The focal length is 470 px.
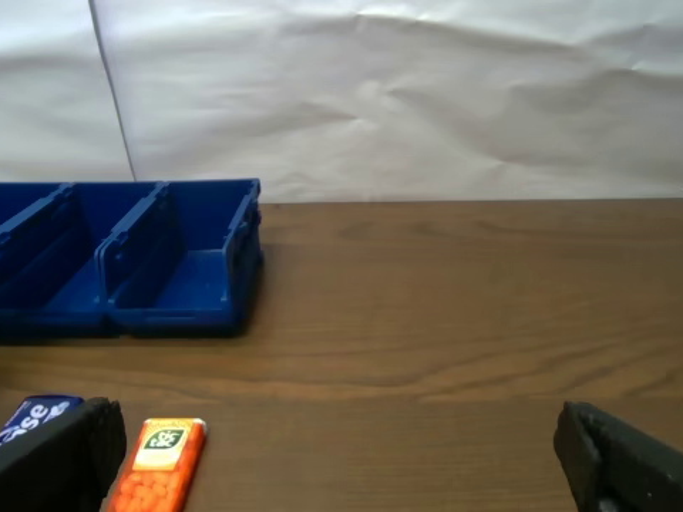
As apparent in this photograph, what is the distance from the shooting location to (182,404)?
32.3 cm

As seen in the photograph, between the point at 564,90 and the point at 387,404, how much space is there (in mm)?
430

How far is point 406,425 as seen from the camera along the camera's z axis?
30.1cm

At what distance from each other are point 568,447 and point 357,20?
1.656ft

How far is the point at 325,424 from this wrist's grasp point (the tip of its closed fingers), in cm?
22.1

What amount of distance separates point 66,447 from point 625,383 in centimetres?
36.1

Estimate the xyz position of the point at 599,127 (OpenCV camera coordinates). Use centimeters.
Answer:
(31.1, -15.5, 55.6)

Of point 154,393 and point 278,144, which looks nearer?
point 154,393

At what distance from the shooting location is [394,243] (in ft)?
1.686

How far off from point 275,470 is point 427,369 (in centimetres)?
13.2

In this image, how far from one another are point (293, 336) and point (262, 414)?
3.25 inches

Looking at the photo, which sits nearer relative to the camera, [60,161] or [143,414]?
[143,414]

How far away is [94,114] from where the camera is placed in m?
0.558

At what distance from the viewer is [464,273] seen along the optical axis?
0.459 m

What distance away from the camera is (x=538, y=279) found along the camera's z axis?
449 mm

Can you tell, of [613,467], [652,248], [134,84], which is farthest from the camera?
[134,84]

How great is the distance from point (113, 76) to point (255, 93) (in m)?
0.164

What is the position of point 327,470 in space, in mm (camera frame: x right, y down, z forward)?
(-8, 128, 275)

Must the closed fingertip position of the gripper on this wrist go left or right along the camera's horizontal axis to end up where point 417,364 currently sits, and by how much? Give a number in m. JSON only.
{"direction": "right", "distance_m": 0.057}

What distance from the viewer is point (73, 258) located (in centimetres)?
46.4

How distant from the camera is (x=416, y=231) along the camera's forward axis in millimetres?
539

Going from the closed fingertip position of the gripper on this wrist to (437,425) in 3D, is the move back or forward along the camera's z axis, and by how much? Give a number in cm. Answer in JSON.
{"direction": "forward", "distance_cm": 20.2}

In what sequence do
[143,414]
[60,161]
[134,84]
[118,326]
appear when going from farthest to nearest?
[60,161] > [134,84] > [118,326] > [143,414]

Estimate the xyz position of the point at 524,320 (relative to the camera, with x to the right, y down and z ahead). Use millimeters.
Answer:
(155, 55, 393)

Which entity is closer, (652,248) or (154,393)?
(154,393)

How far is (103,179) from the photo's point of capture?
1.973ft

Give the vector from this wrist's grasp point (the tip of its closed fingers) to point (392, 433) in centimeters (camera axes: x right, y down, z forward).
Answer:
(3.1, 8.2, 19.8)
